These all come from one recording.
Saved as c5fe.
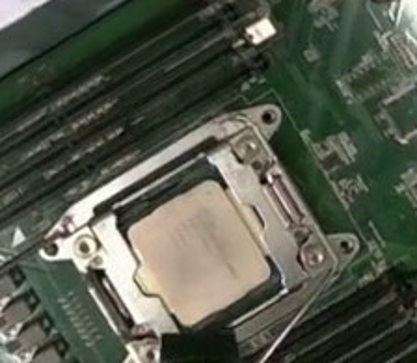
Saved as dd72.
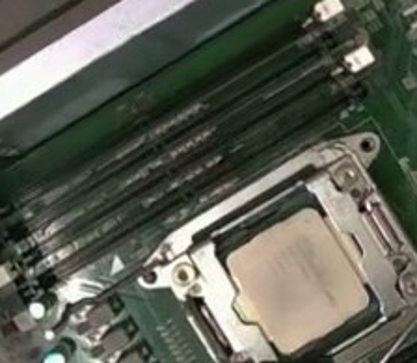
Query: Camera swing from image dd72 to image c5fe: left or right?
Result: right
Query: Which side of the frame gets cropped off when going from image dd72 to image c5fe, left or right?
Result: left
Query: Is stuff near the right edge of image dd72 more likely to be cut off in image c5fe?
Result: no
